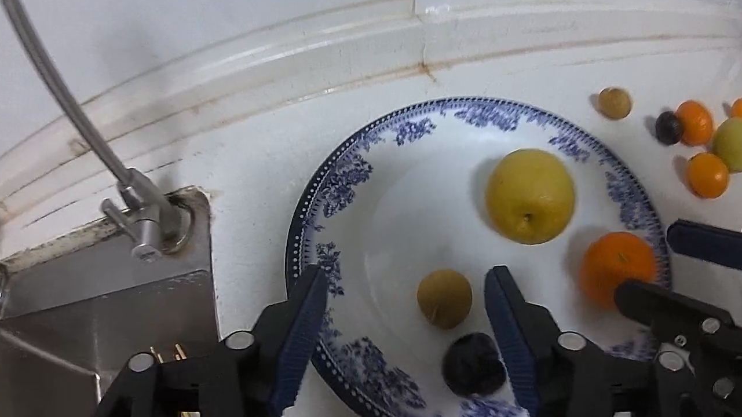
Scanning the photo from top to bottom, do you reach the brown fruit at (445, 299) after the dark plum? no
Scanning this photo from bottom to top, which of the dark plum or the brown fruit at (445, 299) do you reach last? the brown fruit
